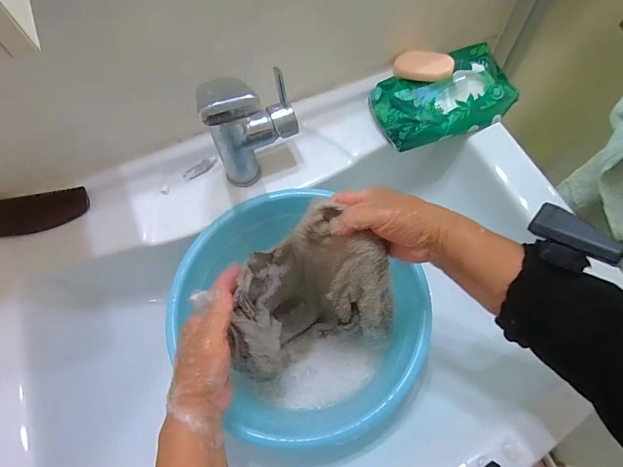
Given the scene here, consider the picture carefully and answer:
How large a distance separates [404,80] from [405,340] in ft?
1.31

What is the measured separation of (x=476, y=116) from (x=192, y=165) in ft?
1.39

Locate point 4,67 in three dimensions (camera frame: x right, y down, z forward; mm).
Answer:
(-363, -196, 476)

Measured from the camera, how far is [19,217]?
52.3 cm

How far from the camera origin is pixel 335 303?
0.47m

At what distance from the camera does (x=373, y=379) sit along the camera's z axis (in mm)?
529

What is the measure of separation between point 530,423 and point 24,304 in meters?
0.62

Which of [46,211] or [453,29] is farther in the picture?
[453,29]

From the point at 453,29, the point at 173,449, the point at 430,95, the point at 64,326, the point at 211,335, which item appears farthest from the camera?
the point at 453,29

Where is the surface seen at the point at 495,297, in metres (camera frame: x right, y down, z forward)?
(0.167, 0.058, 0.334)

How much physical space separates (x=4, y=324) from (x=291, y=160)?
1.370 ft

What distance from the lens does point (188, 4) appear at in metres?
0.53

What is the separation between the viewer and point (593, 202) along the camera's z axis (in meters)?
0.47

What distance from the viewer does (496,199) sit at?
0.56 metres

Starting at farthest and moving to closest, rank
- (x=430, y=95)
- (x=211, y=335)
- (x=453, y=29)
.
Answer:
(x=453, y=29)
(x=430, y=95)
(x=211, y=335)

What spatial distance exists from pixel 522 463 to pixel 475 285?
201mm

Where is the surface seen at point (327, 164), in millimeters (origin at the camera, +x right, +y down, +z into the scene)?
(24, -102, 569)

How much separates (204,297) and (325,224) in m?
0.14

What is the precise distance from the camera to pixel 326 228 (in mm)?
389

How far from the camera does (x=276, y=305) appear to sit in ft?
1.84

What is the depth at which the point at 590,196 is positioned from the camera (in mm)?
478

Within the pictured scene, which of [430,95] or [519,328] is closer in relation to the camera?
[519,328]

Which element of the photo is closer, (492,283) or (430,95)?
(492,283)
